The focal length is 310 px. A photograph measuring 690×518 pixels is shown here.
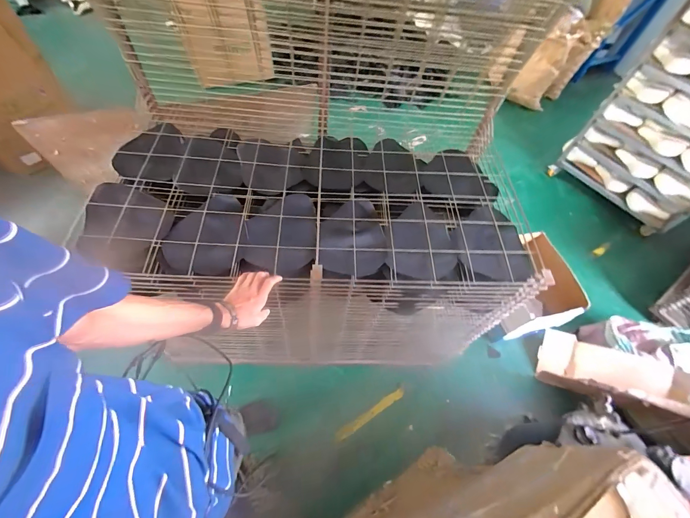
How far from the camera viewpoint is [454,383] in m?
1.55

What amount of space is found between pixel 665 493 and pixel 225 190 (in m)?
1.25

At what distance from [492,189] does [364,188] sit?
1.466 ft

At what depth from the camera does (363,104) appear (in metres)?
1.10

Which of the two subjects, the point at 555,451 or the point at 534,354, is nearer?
the point at 555,451

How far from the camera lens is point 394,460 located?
51.42 inches

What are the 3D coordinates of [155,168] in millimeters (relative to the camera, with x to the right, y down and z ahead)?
(-575, -274, 937)

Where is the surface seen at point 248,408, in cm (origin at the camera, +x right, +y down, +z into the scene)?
(-42.7, 66.1, 136.0)

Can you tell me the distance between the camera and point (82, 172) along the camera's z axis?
1374mm

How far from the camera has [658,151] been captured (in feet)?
6.58

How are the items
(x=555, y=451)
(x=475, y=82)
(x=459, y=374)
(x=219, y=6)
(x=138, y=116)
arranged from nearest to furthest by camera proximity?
1. (x=219, y=6)
2. (x=555, y=451)
3. (x=475, y=82)
4. (x=138, y=116)
5. (x=459, y=374)

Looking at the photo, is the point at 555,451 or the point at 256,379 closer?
the point at 555,451

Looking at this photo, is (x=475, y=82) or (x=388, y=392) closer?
(x=475, y=82)

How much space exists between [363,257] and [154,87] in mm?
963

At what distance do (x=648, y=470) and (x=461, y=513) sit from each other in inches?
16.54

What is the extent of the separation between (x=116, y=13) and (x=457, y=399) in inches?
75.47

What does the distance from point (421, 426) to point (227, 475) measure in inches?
44.36

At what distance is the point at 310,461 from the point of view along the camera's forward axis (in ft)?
4.38

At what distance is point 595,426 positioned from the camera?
104.2 centimetres

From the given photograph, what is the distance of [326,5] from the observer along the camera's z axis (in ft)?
2.64

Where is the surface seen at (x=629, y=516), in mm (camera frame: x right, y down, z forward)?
(563, 509, 608)

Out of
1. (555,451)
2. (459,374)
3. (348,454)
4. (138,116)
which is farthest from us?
(459,374)

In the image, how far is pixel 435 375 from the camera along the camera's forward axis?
1.56 m
